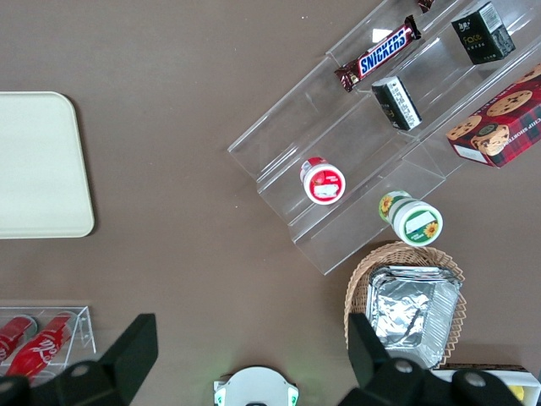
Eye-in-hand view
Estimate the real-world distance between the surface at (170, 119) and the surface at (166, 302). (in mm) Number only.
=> 356
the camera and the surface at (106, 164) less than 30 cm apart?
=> no
